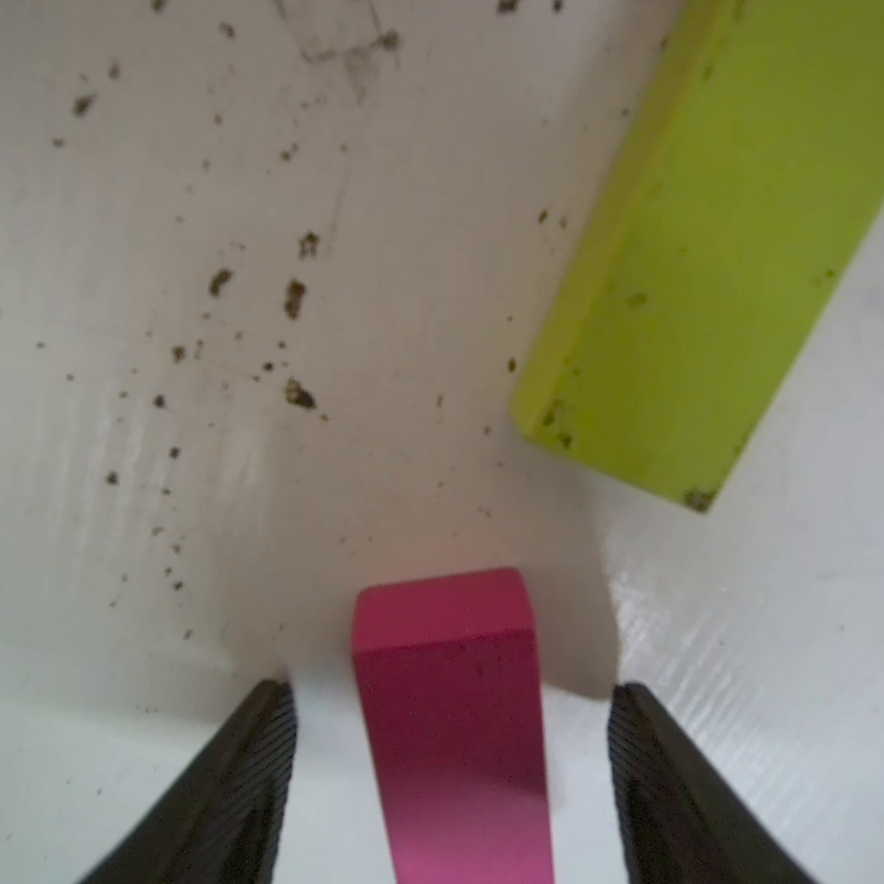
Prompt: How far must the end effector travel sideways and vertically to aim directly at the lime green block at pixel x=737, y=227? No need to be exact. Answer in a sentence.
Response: In the wrist camera view, aligning the jaws with the lime green block at pixel x=737, y=227 takes a move of 3 cm to the right and 8 cm up.

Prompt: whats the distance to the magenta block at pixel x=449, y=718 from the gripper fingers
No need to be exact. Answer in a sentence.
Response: Measured at the fingertips, my distance to the magenta block at pixel x=449, y=718 is 2 cm.

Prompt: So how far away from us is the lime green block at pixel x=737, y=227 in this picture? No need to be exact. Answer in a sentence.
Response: In this image, the depth of the lime green block at pixel x=737, y=227 is roughly 6 cm.

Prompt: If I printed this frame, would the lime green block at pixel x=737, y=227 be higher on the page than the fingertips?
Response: Yes.

